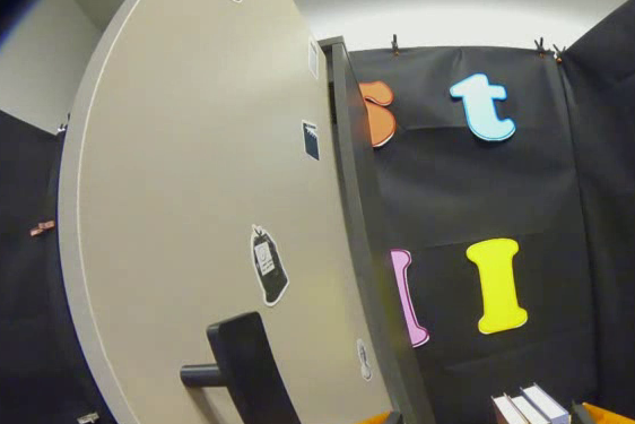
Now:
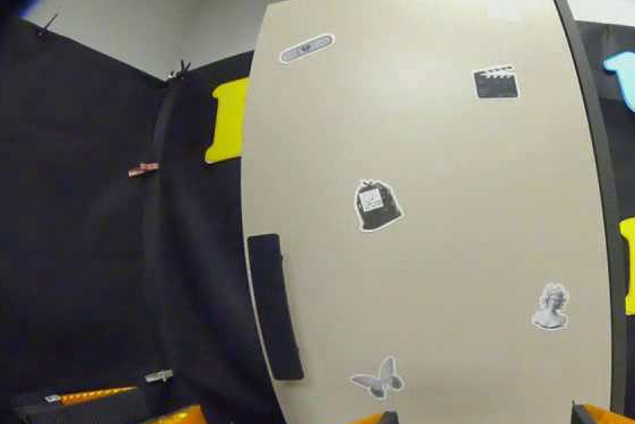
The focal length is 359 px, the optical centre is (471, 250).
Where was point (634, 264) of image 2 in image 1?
[486, 285]
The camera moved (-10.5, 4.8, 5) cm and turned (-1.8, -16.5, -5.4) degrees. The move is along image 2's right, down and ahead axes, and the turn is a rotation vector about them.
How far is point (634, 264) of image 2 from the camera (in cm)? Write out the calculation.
Same point in image 1: (486, 285)
Lens distortion: too large to triangulate
Depth ~ 78.2 cm
